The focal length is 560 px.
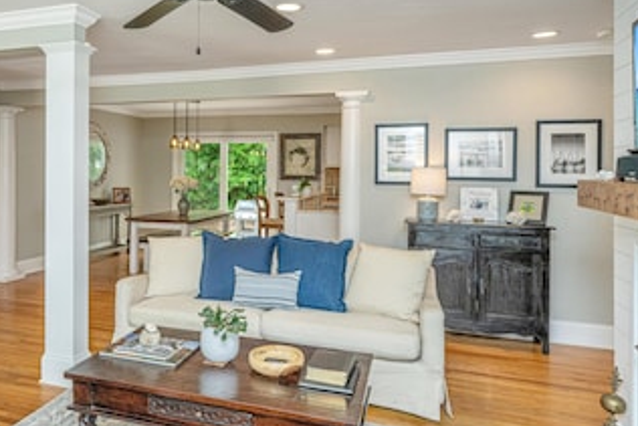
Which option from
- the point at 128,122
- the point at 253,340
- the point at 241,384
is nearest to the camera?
the point at 241,384

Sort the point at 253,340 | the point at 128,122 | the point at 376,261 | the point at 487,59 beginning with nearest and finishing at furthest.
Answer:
the point at 253,340, the point at 376,261, the point at 487,59, the point at 128,122

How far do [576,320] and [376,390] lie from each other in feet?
7.62

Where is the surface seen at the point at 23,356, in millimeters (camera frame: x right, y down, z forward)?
(-2159, 1051, 3829)

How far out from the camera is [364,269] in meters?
3.69

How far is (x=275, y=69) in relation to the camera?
5.19 m

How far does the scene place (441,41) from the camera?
14.6 ft

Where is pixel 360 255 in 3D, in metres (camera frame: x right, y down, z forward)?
(0.23, 0.26, 3.76)

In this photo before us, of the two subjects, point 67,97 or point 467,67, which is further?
point 467,67

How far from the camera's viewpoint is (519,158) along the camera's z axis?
4.93 meters

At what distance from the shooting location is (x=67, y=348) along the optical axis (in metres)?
3.39

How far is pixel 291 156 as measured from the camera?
906cm

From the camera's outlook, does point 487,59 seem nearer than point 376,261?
No

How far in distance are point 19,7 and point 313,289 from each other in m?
2.57

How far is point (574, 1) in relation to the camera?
353 cm

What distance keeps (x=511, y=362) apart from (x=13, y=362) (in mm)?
3555

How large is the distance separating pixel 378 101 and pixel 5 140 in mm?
4332

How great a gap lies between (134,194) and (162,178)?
1.86ft

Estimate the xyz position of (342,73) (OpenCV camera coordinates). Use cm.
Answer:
(18, -126, 510)

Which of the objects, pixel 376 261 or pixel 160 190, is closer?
pixel 376 261

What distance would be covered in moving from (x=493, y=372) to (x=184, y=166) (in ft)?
21.2

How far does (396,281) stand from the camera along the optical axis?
358 cm

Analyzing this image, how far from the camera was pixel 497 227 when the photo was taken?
4.66 meters
